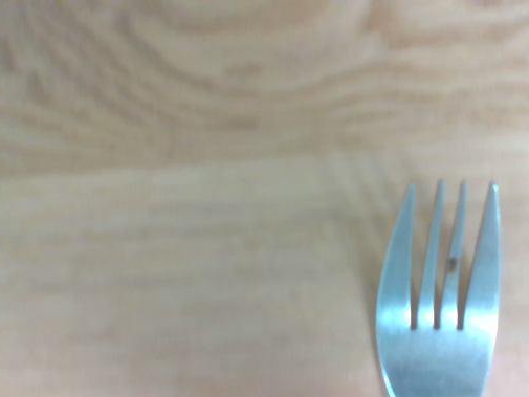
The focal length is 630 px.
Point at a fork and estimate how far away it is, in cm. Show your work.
Location: (436, 356)
Opposite edges: (377, 336), (493, 344)
Apparent span = √((493 - 377)² + (344 - 336)²) = 116 px
True span ≈ 2.7 cm
Distance from the camera = focal length · true span / apparent span = 630 · 2.7 / 116 = 14.7 cm
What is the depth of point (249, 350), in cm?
15.3
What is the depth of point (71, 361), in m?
0.153
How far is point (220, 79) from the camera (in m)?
0.153
